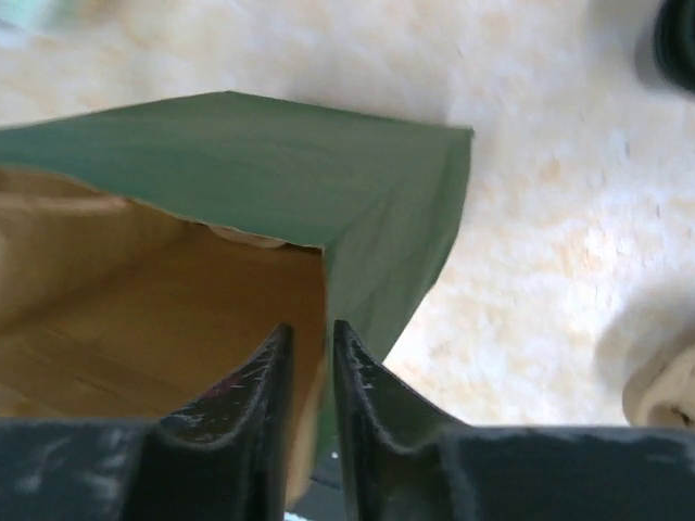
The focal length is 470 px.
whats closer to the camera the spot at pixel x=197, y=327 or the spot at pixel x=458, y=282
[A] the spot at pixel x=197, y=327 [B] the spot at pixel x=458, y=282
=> [A]
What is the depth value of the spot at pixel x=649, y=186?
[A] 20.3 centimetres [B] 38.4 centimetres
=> [B]
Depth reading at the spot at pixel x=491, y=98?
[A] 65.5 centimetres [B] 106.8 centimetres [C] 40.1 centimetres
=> [C]
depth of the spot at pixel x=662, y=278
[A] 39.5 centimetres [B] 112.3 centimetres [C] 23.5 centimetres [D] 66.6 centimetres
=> [A]
